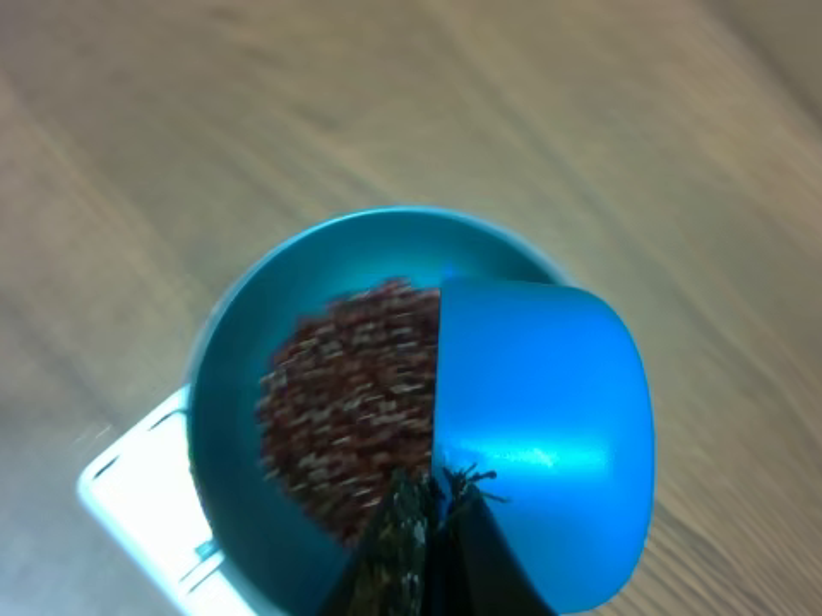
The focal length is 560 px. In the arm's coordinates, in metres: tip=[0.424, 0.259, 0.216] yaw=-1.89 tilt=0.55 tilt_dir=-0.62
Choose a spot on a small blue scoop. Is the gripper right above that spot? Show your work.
Small blue scoop: pixel (547, 435)
Where the gripper would land: (384, 414)
Gap right in the image ≈ 0.022 m
Gap up in the image ≈ 0.010 m, ignoring height (the point only appears below the landing spot because of the viewpoint)
Image right, in the arm's axes = (cos(yaw), sin(yaw)) = (cos(-1.89), sin(-1.89)) = (-0.314, -0.949)
Image up, in the arm's axes = (-sin(yaw), cos(yaw)) = (0.949, -0.314)
Move = gap right × image right + gap up × image up = 0.022 × (-0.314, -0.949) + 0.010 × (0.949, -0.314) = (0.003, -0.024) m
Target = tip + move = (0.424, 0.259) + (0.003, -0.024) = (0.427, 0.235) m
Distance to move = √(0.003² + (-0.024)²) = 0.024 m
Lined up (within 0.02 m)? 0.024 ≥ 0.02, so no
